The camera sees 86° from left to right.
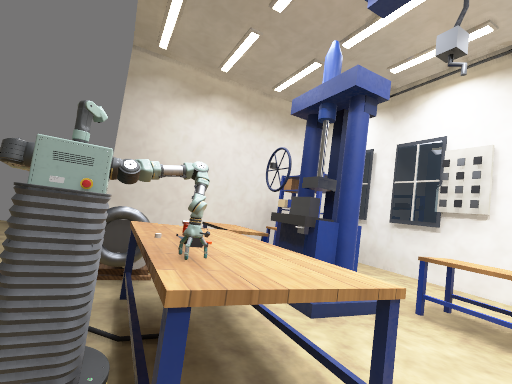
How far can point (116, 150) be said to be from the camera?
710.7 cm

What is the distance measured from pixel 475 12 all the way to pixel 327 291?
629.9 centimetres

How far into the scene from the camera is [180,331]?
825mm

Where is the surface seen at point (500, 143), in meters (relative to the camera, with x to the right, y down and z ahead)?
(4.829, -0.958, 5.386)

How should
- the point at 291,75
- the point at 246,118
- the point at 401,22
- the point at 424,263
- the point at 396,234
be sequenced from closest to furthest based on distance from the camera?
the point at 424,263 → the point at 401,22 → the point at 396,234 → the point at 291,75 → the point at 246,118

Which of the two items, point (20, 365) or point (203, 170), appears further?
point (203, 170)

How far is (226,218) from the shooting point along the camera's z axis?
8481mm

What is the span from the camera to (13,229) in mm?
961

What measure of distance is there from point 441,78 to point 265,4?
458.7cm

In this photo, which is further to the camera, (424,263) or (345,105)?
(345,105)

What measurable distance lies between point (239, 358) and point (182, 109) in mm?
7224

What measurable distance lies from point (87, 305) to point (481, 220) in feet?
22.289

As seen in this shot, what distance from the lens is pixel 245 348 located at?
2087 millimetres

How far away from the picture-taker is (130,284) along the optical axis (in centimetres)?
238.8

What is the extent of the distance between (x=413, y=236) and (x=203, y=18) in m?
6.984

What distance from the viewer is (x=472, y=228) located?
5.583 m

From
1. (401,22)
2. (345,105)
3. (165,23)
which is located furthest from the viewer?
(165,23)

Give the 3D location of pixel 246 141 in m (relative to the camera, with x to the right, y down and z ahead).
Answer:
(-0.307, -1.631, 8.810)

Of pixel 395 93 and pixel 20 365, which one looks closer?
pixel 20 365

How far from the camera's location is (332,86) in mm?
3804

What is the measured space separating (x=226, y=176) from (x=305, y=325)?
20.428 ft

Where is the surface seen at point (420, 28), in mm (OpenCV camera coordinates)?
(3236, -3216, 5364)

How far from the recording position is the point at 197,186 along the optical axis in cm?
143.7
